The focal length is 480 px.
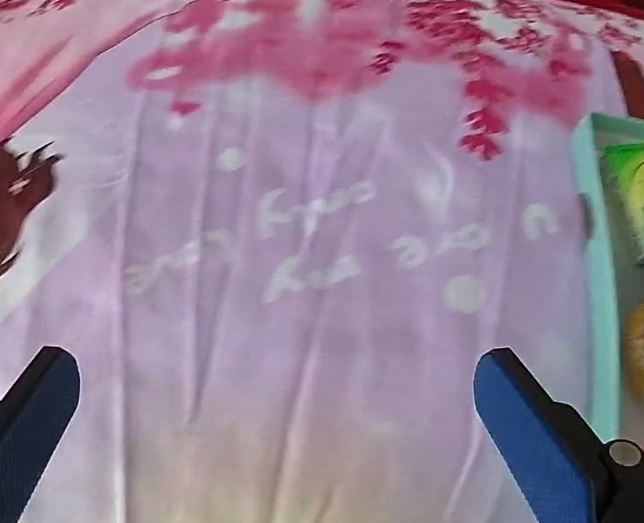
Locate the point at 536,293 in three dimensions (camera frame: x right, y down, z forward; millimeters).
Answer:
(102, 17, 214)

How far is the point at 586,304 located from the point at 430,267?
0.271ft

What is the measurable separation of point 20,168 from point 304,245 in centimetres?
17.7

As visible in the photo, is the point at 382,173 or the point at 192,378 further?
the point at 382,173

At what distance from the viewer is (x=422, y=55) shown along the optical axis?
0.914 ft

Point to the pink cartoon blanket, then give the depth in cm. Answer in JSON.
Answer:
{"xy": [276, 227], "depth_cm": 22.9}

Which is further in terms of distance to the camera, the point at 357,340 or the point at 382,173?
the point at 382,173

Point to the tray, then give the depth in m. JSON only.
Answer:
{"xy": [601, 305], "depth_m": 0.195}

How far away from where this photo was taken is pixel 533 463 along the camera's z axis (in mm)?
84

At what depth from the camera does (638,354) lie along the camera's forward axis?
0.594 ft

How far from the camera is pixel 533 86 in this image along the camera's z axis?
0.887ft

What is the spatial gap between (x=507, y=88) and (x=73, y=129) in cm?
26.7

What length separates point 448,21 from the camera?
29.3 centimetres

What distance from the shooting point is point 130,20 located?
0.297 m

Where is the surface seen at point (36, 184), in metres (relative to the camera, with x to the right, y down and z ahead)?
(-0.162, -0.042, 0.236)

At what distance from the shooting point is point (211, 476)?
0.178m

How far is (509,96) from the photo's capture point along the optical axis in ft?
0.872

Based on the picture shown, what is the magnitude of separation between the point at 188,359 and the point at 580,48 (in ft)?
1.068

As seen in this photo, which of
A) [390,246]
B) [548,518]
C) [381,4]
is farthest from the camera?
[381,4]
